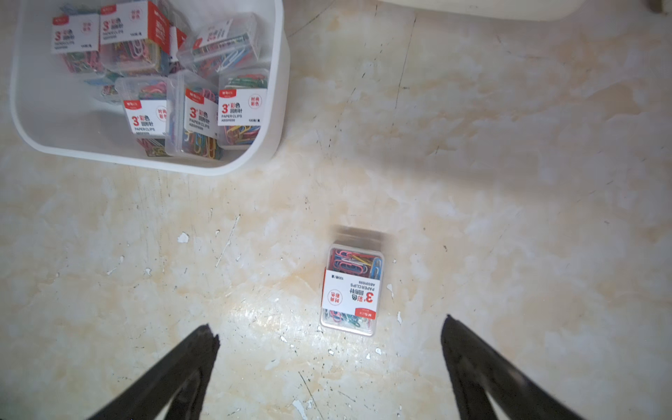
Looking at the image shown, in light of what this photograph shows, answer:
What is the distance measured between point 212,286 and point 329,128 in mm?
199

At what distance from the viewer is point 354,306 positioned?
207 millimetres

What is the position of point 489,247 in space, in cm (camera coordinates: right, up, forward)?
(14.9, -3.9, 21.8)

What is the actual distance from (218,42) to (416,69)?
184mm

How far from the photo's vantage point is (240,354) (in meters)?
0.248

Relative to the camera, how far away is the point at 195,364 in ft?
0.270

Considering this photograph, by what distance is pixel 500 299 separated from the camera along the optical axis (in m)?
0.216

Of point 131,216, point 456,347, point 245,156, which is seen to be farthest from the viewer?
point 131,216

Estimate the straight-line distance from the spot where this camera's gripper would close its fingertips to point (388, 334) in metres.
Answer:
0.160

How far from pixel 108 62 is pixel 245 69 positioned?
0.403 ft

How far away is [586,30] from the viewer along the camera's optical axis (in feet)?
0.691

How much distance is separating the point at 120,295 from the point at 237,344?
5.75 inches

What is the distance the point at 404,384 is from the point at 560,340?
143 millimetres

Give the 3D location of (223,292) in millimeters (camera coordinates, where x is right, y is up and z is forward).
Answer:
(-112, -89, 251)

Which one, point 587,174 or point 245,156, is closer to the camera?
point 245,156

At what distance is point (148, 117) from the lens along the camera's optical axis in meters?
0.221

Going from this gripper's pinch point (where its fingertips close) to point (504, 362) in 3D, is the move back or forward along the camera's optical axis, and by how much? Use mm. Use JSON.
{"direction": "back", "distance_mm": 26}

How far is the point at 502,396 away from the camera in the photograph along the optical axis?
0.213 ft

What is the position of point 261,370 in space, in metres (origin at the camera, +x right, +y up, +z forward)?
(-0.070, -0.163, 0.245)

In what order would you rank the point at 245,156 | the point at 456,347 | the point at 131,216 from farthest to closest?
1. the point at 131,216
2. the point at 245,156
3. the point at 456,347

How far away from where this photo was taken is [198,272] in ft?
0.835

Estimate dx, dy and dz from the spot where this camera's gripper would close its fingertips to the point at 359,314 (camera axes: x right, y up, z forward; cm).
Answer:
(2.7, -4.1, 11.1)

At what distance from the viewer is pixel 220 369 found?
0.250 m

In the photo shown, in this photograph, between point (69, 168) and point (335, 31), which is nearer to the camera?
point (335, 31)

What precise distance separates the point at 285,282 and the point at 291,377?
9.1 centimetres

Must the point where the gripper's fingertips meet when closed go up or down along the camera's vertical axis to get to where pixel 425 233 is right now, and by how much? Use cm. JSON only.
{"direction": "up", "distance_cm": 2.4}

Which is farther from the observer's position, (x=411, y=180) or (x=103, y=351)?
(x=103, y=351)
